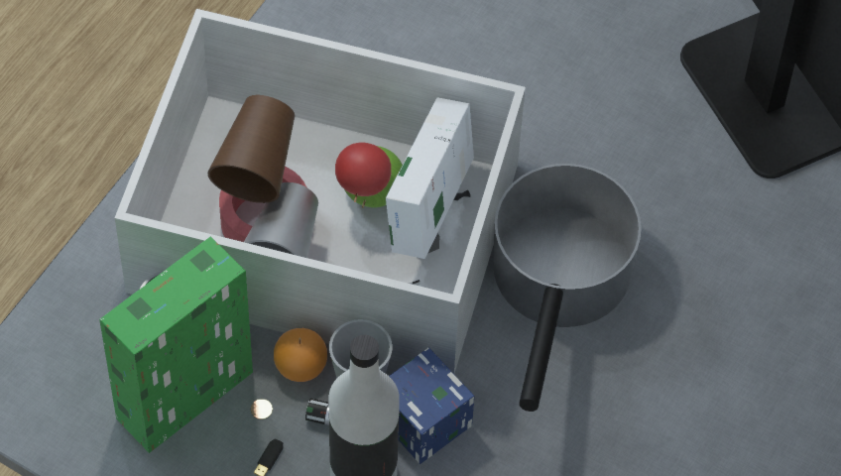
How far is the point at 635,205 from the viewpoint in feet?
10.12

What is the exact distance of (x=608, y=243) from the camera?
10.378 ft

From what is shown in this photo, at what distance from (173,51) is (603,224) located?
54.05 inches

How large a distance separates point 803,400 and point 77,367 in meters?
0.84

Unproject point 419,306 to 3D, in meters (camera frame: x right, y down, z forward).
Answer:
(-0.002, 0.077, 2.957)

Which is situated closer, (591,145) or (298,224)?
(298,224)

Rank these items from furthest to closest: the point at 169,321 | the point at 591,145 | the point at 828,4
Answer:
the point at 591,145 > the point at 828,4 > the point at 169,321

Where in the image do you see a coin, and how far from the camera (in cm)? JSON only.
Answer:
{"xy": [261, 409], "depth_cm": 304.2}

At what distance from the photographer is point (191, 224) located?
3.17m

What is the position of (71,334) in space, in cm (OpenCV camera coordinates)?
(-40.6, 11.3, 308.9)

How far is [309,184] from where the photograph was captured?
3.20m

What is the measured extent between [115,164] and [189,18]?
0.31 meters

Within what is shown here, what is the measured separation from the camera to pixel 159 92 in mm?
4320

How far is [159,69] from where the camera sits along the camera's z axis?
4.34 m

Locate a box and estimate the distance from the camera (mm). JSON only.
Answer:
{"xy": [179, 343], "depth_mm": 2869}

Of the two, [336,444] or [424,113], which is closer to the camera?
[336,444]

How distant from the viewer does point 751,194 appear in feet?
10.52

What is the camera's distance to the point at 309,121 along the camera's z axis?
324.4 cm

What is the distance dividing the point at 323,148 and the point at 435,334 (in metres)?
0.34
